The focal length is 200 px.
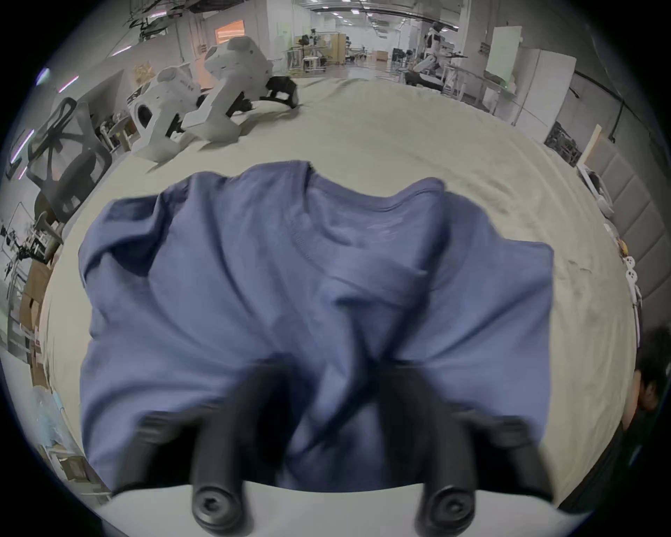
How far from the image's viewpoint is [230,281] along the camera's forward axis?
149mm

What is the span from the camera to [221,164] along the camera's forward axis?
0.669 ft

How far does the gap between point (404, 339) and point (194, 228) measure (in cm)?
22.1

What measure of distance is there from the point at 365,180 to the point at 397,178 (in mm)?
34

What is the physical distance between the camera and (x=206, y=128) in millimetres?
194

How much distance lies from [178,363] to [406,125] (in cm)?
41.6

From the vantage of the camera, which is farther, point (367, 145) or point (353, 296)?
point (367, 145)

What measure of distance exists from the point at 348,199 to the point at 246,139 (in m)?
0.197

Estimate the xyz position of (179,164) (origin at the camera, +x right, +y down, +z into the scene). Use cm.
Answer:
(-24.8, -16.6, 22.1)

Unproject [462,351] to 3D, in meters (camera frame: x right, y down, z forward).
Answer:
(0.099, 0.065, 0.127)

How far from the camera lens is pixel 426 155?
0.205 meters

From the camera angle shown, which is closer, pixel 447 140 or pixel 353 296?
pixel 353 296

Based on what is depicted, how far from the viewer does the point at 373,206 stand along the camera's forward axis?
17.8 centimetres

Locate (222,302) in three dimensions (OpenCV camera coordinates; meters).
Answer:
(-0.090, 0.026, 0.142)

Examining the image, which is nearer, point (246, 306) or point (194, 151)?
point (246, 306)

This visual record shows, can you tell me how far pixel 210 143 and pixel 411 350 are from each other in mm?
391

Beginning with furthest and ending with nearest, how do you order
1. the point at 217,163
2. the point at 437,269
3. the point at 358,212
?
the point at 217,163, the point at 358,212, the point at 437,269

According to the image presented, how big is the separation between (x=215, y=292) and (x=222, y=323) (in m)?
0.028

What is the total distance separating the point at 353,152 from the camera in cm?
20.1

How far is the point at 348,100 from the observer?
32.2cm

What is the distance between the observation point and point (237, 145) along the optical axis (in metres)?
0.226

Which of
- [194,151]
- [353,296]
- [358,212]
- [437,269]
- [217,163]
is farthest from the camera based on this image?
[194,151]

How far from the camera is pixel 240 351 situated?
0.126 metres
